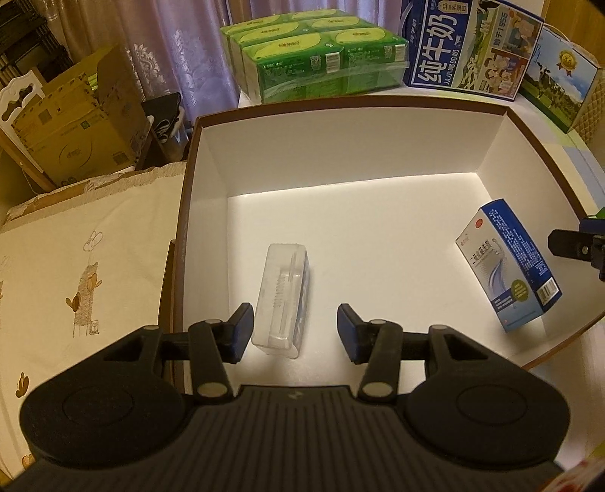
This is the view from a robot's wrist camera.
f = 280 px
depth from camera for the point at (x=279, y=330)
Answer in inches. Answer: Somewhere near 7.6 inches.
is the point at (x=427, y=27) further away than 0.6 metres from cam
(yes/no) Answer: no
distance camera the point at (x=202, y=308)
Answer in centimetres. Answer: It's about 17.9 centimetres away.
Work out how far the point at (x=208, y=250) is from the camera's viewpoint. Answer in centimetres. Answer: Maybe 21.8 centimetres.
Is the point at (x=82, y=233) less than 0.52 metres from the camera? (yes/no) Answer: no
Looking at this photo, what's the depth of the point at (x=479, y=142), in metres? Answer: Around 0.277 metres.
